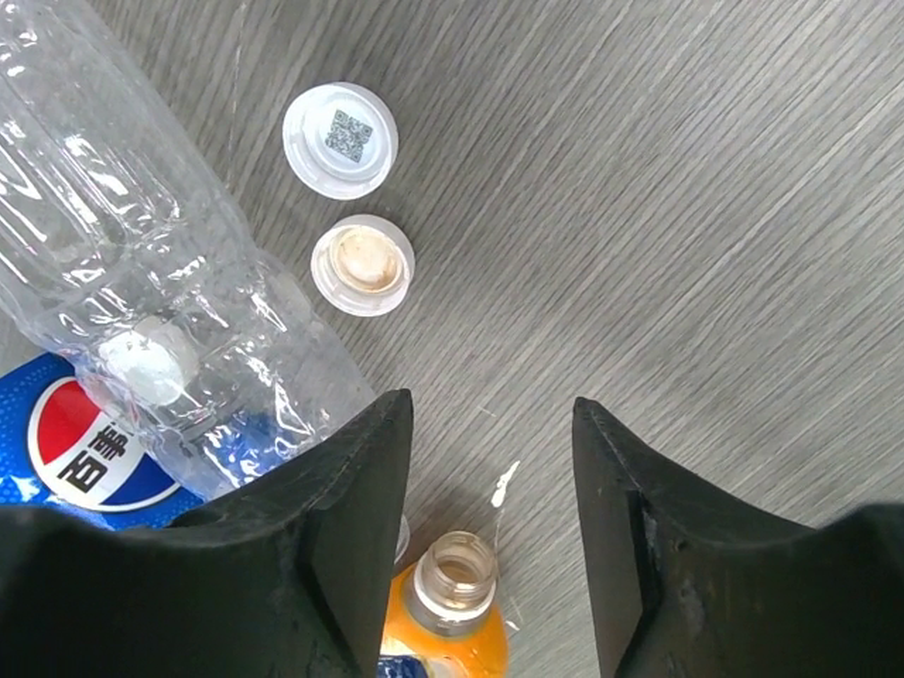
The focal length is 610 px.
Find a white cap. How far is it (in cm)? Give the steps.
Position in the image: (336, 127)
Opposite edges: (330, 85), (352, 199)
Span in pixels = √((352 − 330)² + (199 − 85)²) = 116 px
Actual span ≈ 3.1 cm
Depth = focal length × actual span ÷ span in pixels = 610 × 3.1 ÷ 116 = 16.3 cm
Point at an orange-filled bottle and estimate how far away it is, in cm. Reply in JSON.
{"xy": [445, 629], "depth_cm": 22.3}
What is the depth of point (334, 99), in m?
0.166
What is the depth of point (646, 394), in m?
0.214
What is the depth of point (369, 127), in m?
0.174
